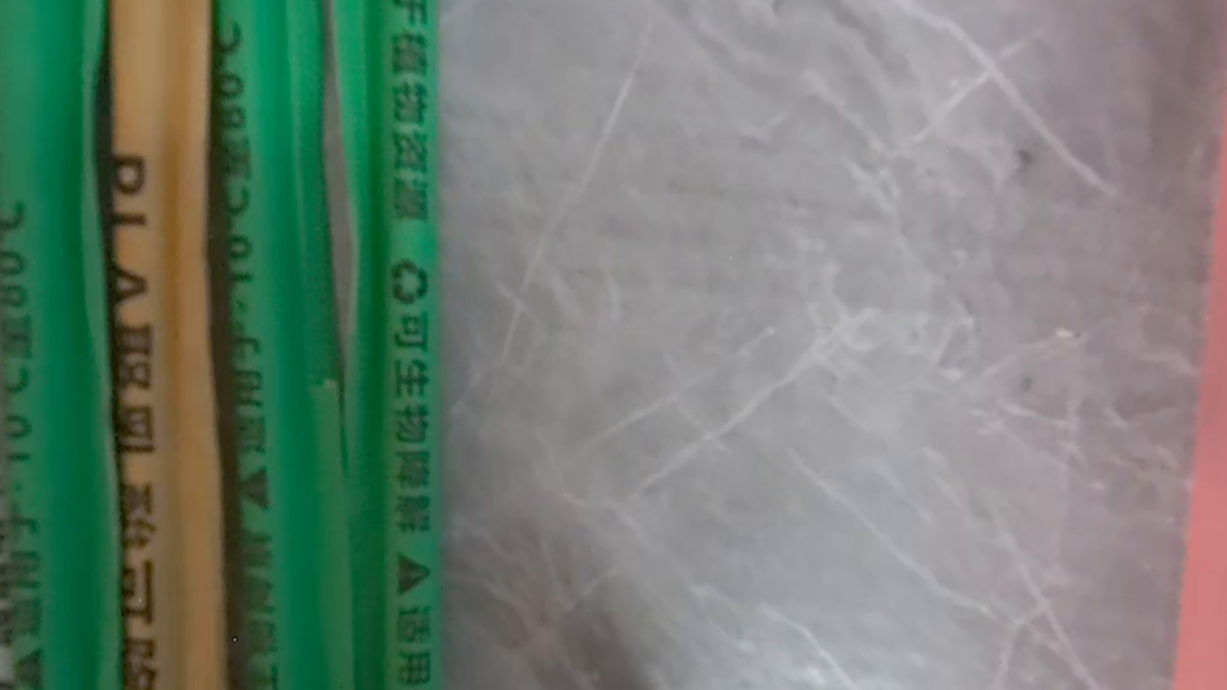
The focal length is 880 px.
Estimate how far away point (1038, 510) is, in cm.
10.7
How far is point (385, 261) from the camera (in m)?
0.093
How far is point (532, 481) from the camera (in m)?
0.100
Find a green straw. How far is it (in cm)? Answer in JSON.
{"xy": [272, 164], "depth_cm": 9.0}
